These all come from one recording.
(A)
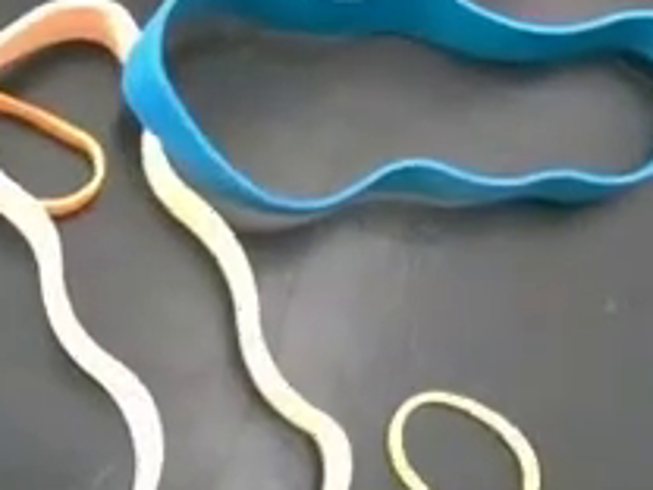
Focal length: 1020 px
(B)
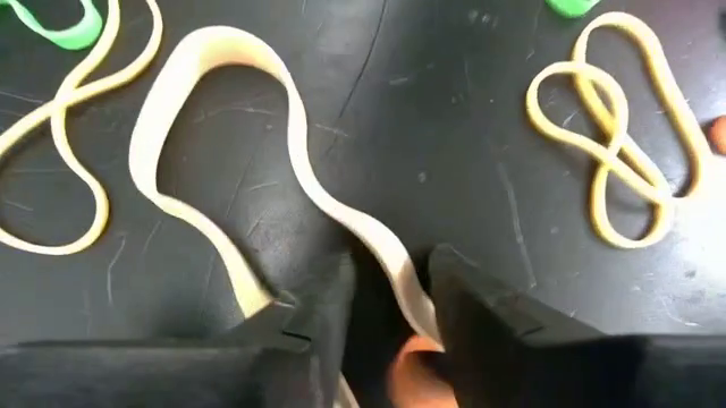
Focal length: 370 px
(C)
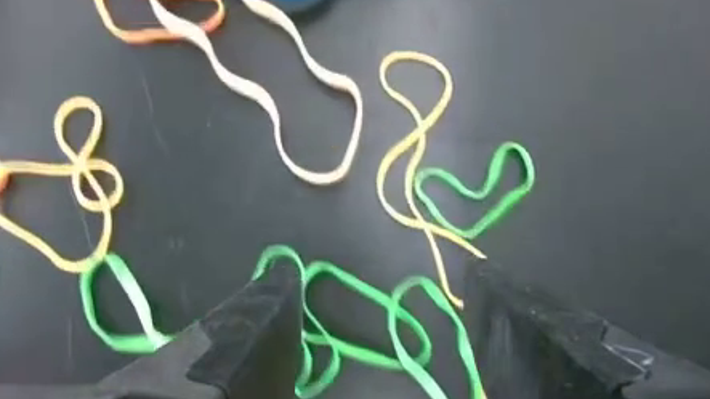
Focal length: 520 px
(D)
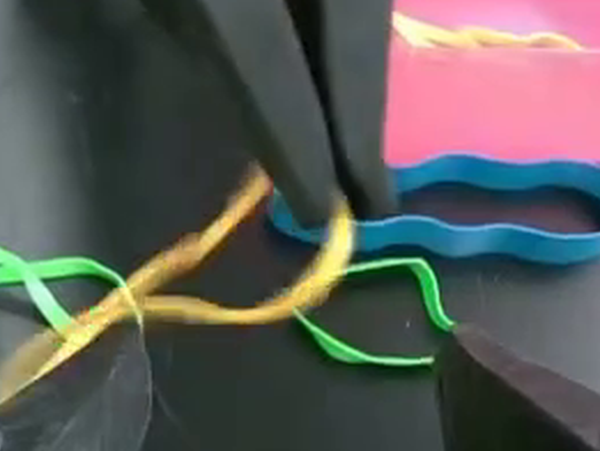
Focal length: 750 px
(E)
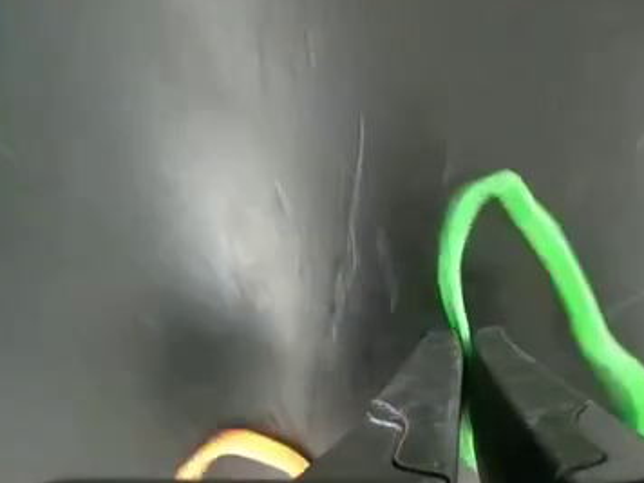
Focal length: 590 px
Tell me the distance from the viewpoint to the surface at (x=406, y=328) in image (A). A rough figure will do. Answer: 256 mm
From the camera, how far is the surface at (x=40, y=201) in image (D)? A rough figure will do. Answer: 291 mm
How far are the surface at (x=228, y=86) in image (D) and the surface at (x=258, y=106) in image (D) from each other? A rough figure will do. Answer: 7 mm
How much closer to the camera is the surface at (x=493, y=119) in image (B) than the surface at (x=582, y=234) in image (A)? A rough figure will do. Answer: 155 mm
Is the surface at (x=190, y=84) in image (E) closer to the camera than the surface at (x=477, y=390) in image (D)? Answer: No
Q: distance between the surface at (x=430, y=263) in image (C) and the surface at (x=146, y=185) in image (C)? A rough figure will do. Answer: 152 mm
